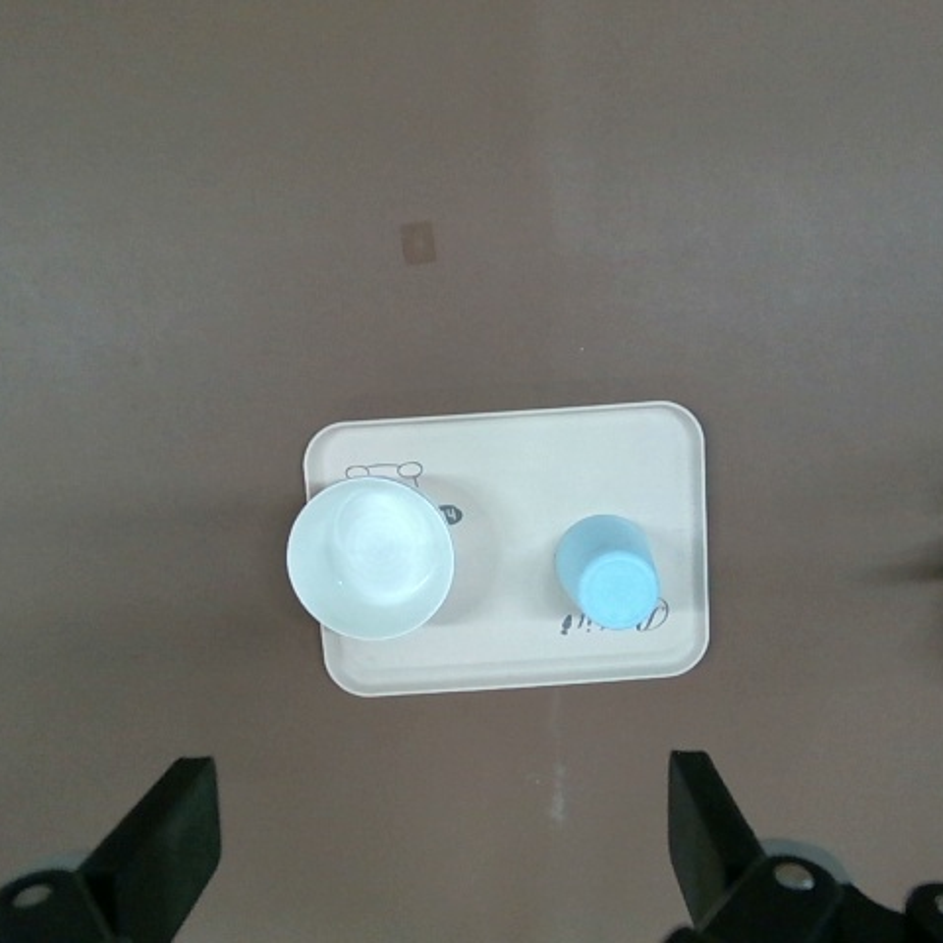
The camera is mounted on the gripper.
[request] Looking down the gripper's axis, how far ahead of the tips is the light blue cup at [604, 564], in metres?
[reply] approx. 0.345 metres
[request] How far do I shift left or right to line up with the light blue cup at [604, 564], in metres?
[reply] 0.082 metres to the right
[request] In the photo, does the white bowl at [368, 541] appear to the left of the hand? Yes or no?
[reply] yes
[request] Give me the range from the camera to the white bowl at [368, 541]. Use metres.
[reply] approx. 0.578 metres
